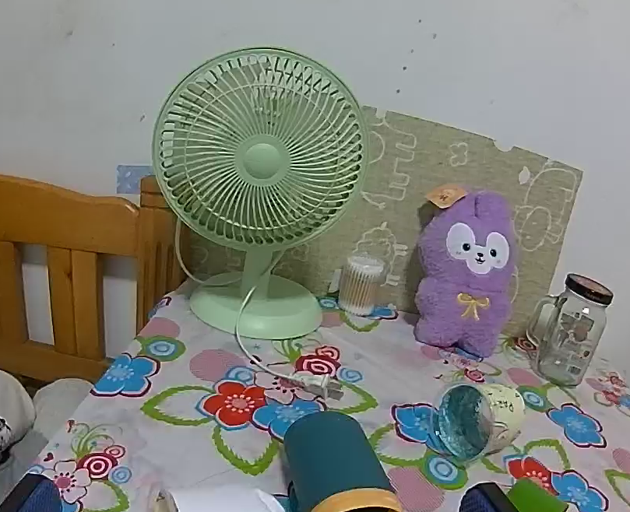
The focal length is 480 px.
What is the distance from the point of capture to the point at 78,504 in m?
0.272

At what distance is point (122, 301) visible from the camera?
2.408 ft

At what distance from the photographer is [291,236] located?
1.696ft

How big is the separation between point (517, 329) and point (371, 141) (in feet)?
1.224

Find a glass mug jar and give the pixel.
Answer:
(572,328)

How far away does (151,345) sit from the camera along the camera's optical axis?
1.626 ft

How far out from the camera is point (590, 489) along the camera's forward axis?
0.384m

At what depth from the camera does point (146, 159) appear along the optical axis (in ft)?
2.216

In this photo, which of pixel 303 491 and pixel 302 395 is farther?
pixel 302 395

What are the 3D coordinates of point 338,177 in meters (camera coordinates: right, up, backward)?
(0.025, 0.080, -0.486)

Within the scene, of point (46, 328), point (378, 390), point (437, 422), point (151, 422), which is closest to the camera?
point (151, 422)

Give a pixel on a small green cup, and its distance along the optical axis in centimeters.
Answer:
(535, 505), 29.5 centimeters

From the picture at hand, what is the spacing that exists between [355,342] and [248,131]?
29.2cm

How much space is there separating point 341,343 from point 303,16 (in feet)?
1.463

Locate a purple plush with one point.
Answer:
(467, 274)

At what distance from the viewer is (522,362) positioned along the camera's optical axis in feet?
2.073

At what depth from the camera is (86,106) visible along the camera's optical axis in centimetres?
65.2

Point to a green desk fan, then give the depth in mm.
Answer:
[261, 188], 465 mm

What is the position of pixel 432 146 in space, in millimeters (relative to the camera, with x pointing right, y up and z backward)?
(167, 158, -657)

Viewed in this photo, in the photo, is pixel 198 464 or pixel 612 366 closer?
pixel 198 464

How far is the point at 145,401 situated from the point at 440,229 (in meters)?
0.430
